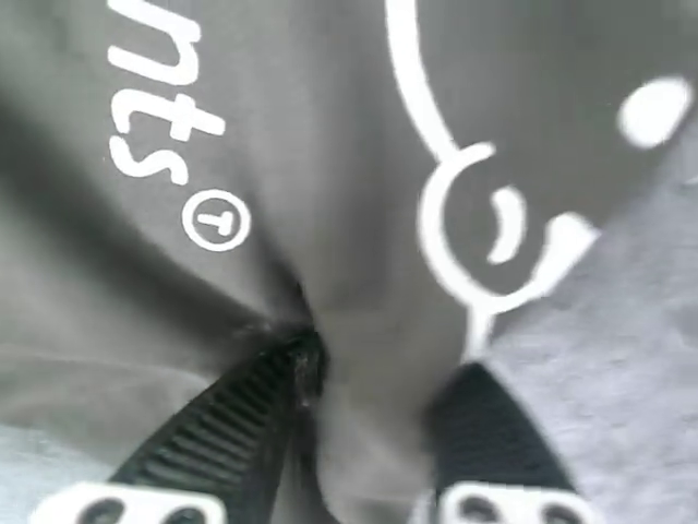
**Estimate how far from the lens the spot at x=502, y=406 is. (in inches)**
4.0 inches

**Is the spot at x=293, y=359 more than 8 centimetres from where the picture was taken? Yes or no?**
yes

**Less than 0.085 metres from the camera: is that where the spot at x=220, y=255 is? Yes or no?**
no

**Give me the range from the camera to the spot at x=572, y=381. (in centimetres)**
12.0 centimetres

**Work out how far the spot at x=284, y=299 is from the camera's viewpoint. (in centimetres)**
12.1 centimetres

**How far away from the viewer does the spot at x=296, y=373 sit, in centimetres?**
11.5 centimetres

